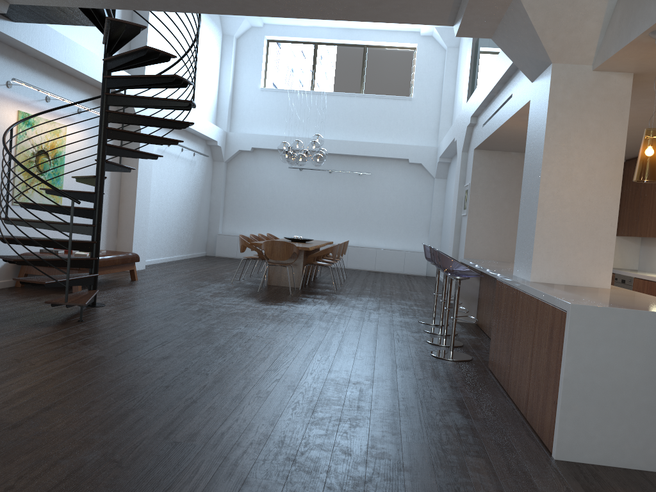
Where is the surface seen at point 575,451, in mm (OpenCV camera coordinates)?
(1346, 1116, 3088)

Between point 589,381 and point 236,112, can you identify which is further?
point 236,112

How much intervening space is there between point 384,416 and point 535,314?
3.93 ft

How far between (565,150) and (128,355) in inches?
148

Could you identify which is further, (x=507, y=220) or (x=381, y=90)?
(x=381, y=90)

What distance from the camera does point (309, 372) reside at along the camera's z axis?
14.6 ft

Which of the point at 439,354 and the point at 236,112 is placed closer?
the point at 439,354

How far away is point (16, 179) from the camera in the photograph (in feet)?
23.9

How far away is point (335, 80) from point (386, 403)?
12923mm

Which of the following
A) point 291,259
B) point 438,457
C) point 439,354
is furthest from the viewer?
point 291,259

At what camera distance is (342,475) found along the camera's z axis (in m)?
2.68

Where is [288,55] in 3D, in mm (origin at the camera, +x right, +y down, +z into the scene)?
(-1083, -5237, 15610)

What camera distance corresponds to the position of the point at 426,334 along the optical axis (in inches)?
255

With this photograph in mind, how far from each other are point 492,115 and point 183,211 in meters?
8.16

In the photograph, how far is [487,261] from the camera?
23.3ft

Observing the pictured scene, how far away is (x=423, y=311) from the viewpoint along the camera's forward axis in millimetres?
8367

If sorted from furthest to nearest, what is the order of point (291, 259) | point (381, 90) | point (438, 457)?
point (381, 90) → point (291, 259) → point (438, 457)

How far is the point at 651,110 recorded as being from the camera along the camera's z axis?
539cm

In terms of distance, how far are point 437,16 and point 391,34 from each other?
426 inches

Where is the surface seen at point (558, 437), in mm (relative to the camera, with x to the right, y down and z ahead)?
(1258, 1045, 3094)

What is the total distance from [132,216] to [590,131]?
799 cm

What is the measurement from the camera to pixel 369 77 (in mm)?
15403

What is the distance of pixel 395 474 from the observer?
2747 millimetres
